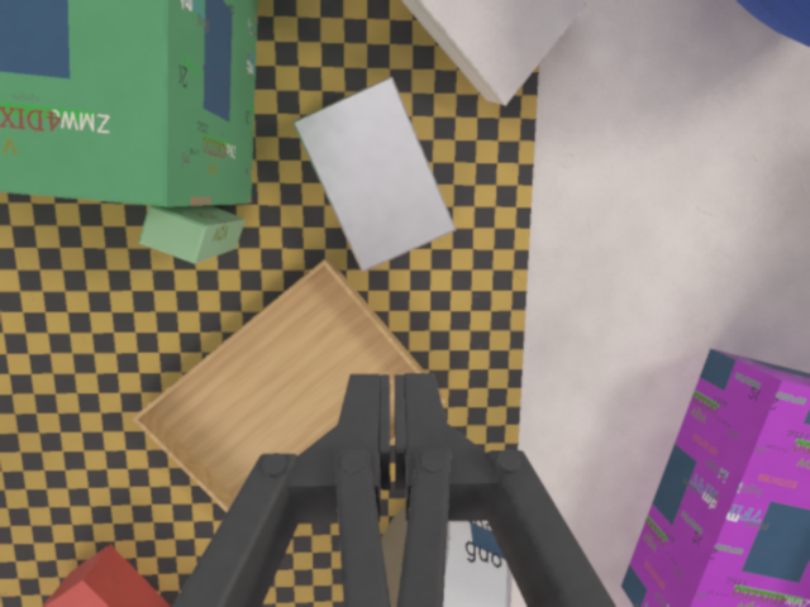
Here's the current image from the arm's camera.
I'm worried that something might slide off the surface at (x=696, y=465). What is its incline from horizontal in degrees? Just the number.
90
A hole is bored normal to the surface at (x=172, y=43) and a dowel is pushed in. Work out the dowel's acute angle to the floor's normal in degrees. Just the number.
89
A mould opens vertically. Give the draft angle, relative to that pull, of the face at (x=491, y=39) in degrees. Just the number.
64
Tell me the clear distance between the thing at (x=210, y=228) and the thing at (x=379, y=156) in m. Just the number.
0.037
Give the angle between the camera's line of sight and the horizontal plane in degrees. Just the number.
78
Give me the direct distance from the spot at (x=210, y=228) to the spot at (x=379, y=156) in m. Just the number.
0.070
